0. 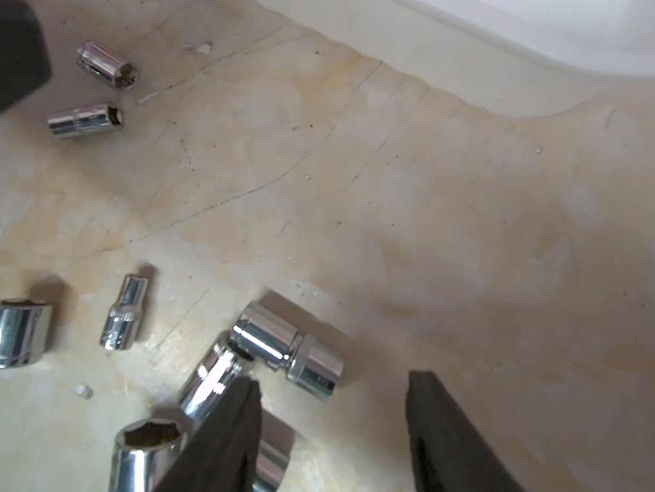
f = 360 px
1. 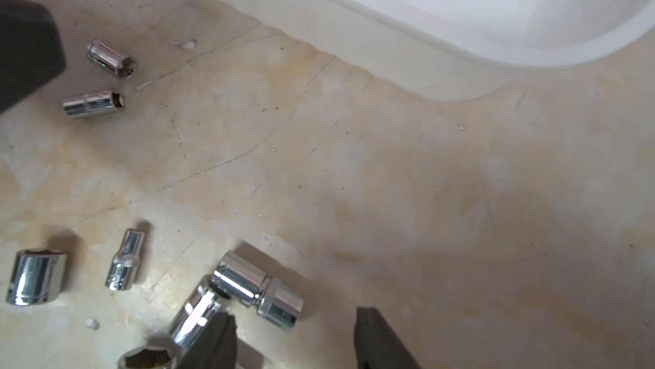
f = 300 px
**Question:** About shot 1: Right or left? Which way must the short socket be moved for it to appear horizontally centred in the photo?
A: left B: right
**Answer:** B: right

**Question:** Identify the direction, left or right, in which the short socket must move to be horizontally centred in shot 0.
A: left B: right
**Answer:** B: right

